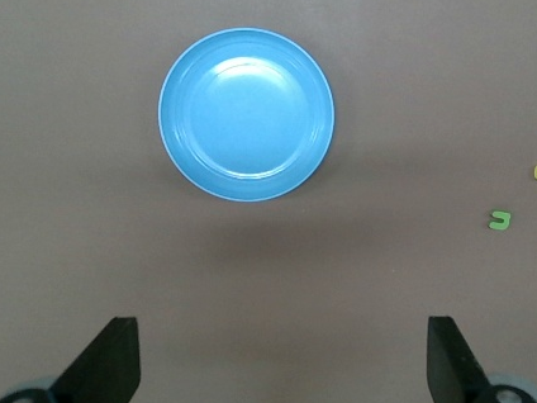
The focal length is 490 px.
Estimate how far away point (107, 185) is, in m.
0.586
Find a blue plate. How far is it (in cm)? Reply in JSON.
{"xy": [245, 98], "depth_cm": 57.2}
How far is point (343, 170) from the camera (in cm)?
59.7
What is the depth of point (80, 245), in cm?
59.5
